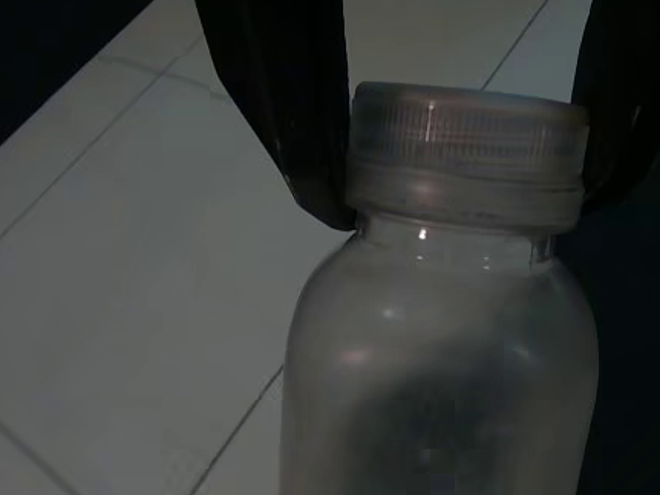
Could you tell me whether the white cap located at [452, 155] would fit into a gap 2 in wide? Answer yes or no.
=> yes
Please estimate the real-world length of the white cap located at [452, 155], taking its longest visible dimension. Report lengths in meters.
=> Best guess, 0.03 m.
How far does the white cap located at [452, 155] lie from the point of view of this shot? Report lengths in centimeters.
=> Depth: 8 cm.
